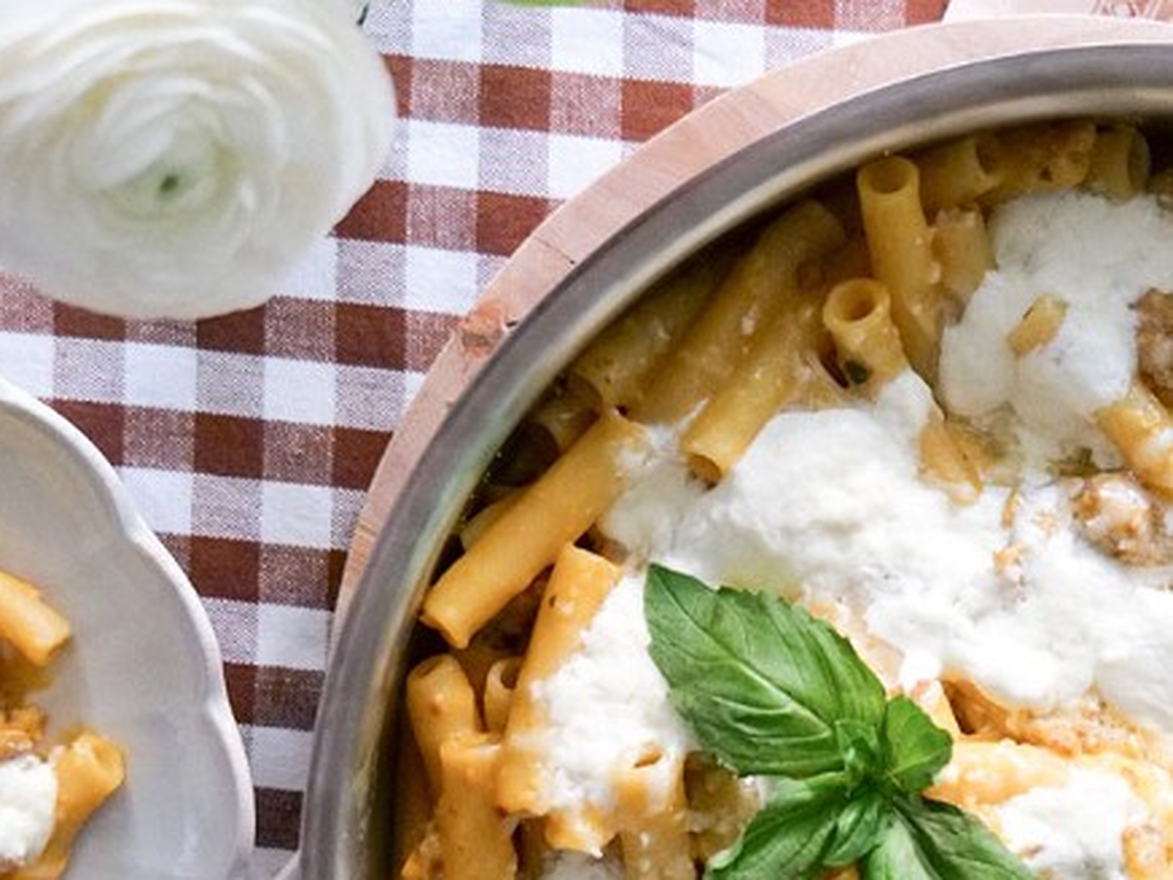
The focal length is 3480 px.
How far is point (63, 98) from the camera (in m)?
0.551
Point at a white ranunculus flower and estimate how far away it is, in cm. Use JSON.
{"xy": [149, 103], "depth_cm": 55.6}
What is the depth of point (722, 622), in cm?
67.8
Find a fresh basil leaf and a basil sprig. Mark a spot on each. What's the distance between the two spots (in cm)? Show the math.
Fresh basil leaf: at (760, 676), depth: about 67.4 cm
Basil sprig: at (856, 800), depth: about 67.7 cm
Gap in the image plane: about 3.1 cm
Depth gap = 67.7 - 67.4 = 0.3 cm
Distance = sqrt(gap in the image plane^2 + depth gap^2) = sqrt(3.1^2 + 0.3^2) = 3.1 cm
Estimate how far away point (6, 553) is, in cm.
77.6
